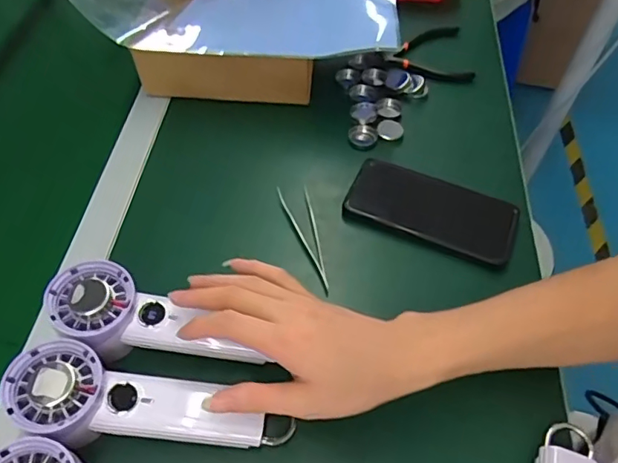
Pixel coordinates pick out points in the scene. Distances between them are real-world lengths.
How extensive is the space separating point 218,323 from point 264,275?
5.5 cm

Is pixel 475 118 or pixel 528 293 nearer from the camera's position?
pixel 528 293

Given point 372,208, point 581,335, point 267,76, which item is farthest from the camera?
point 267,76

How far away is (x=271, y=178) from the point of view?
0.723 metres

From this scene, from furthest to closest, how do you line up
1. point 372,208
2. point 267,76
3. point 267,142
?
1. point 267,142
2. point 267,76
3. point 372,208

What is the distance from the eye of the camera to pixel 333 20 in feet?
2.263

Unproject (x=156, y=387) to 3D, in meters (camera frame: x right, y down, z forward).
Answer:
(-0.110, 0.112, 0.365)

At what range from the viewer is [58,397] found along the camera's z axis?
1.080 feet

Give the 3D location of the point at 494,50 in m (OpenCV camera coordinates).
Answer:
(0.236, -0.231, 0.646)

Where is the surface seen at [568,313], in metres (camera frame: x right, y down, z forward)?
(0.185, 0.059, 0.363)

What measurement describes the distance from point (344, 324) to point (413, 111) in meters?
0.336

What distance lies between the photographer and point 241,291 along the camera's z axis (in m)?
0.361

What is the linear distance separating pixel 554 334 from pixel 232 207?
507 millimetres

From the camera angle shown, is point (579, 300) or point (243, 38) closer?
point (579, 300)

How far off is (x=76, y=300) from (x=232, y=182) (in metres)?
0.390

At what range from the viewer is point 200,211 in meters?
0.766

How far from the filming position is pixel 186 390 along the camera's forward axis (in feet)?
1.212

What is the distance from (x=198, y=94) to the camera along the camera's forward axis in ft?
1.905

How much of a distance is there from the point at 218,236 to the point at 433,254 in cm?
40.5

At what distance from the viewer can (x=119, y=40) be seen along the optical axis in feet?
1.752

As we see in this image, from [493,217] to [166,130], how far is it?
43.9 centimetres

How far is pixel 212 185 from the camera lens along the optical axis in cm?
74.0

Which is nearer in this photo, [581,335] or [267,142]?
[581,335]
